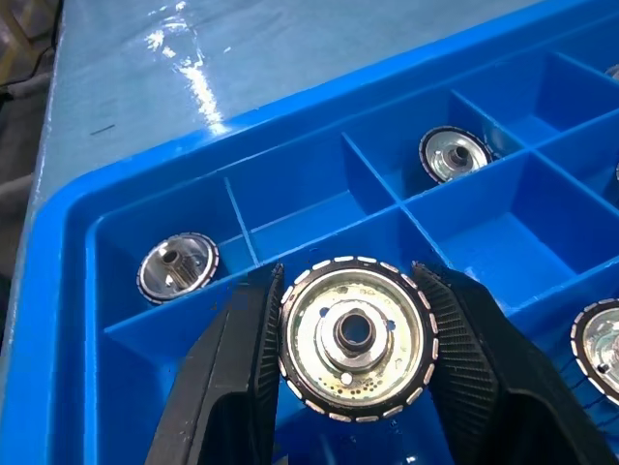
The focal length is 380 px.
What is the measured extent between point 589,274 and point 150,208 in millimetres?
160

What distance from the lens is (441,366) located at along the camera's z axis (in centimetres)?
8.1

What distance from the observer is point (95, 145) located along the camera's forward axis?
286 millimetres

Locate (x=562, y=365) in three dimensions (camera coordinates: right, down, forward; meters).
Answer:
(0.086, 0.045, 0.127)

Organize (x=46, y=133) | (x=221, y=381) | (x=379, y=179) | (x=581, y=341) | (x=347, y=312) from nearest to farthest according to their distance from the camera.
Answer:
(x=221, y=381) < (x=347, y=312) < (x=581, y=341) < (x=379, y=179) < (x=46, y=133)

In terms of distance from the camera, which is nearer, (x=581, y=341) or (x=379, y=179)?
(x=581, y=341)

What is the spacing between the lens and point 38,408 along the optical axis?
9.6cm

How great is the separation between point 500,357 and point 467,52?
14.6cm

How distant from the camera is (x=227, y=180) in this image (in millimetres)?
160

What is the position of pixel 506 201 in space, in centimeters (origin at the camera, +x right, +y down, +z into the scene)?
(9.0, -1.3, 16.9)

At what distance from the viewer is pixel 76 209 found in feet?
0.474

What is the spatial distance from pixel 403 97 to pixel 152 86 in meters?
0.240

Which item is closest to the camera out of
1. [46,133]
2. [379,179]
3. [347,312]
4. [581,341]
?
[347,312]

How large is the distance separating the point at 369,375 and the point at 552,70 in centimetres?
18.3

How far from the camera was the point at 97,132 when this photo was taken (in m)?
0.296

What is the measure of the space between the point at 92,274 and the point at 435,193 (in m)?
0.130

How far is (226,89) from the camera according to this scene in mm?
301

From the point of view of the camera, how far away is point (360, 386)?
0.078 m

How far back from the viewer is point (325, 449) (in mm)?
125

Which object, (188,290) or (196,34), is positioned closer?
(188,290)

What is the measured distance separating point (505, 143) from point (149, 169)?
0.149 metres

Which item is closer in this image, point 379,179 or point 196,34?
point 379,179

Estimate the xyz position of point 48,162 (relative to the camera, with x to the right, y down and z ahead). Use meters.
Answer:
(-0.188, -0.051, 0.279)
